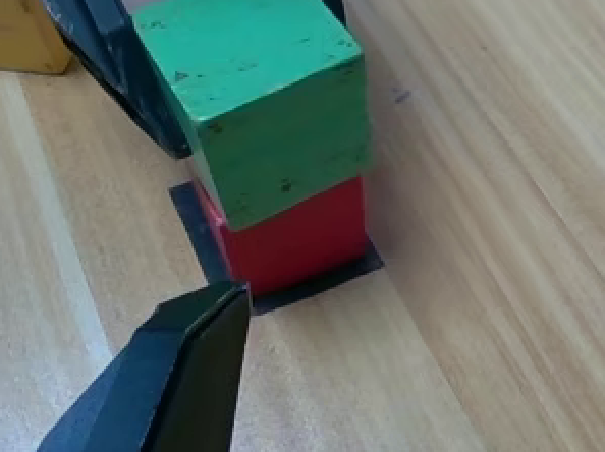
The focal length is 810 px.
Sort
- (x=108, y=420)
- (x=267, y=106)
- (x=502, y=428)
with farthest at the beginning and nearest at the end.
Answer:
(x=502, y=428) > (x=267, y=106) > (x=108, y=420)

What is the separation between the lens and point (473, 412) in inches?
8.28

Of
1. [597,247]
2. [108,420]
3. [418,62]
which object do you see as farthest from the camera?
[418,62]

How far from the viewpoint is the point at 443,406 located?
0.697 feet

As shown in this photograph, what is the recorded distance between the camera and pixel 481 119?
269 mm

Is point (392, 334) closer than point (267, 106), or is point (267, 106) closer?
point (267, 106)

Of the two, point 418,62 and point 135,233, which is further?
point 418,62

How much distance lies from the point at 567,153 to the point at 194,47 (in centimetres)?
13.5

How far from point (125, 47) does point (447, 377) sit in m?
0.116

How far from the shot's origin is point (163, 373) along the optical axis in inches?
3.85

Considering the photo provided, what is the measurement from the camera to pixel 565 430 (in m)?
0.205

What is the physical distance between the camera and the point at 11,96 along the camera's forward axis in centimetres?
28.9

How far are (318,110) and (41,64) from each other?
0.143m

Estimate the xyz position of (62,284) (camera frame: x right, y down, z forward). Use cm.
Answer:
(-6.9, 1.7, 24.4)

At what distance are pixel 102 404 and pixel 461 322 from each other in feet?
0.490

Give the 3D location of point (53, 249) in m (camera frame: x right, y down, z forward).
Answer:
(-0.073, 0.007, 0.251)

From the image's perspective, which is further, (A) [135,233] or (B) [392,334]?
(A) [135,233]

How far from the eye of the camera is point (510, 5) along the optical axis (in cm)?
30.0

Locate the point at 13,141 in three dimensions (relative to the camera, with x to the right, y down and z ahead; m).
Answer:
(-0.093, -0.027, 0.277)

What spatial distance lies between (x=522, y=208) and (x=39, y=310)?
0.146 metres

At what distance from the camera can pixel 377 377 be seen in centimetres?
21.9

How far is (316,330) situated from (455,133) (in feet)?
0.279

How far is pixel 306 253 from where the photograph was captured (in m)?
0.226
